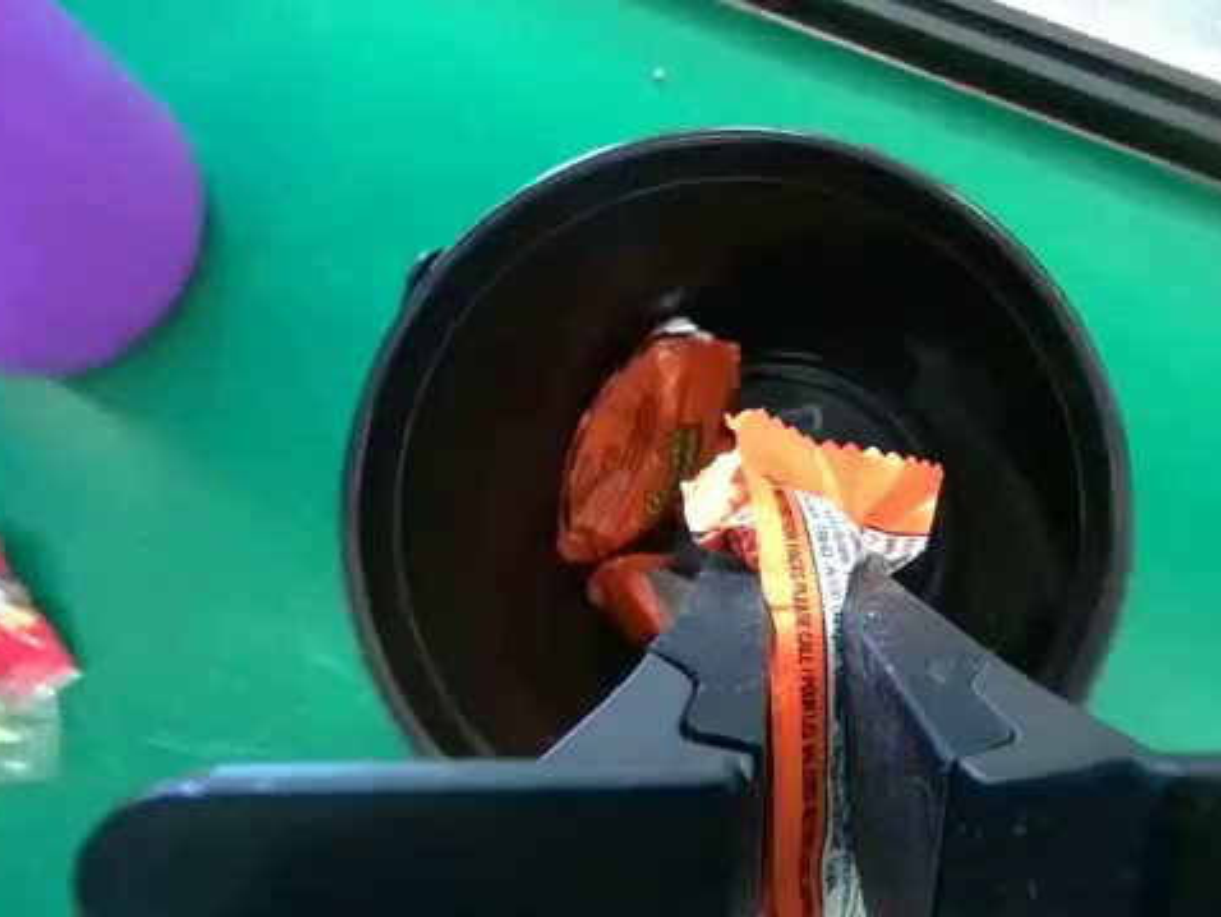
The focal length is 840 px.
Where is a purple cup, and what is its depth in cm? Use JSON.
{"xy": [62, 180], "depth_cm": 23.5}
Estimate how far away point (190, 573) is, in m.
0.292
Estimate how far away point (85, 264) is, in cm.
25.6
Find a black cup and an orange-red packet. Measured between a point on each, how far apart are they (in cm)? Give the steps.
Black cup: at (772, 233), depth ≈ 19.0 cm
Orange-red packet: at (652, 422), depth ≈ 20.7 cm
Gap in the image plane ≈ 5.1 cm
Depth gap = 20.7 − 19.0 = 1.7 cm
Straight-line distance = √(gap in the image plane² + depth gap²) = √(5.1² + 1.7²) = 5.4 cm
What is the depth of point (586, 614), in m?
0.232
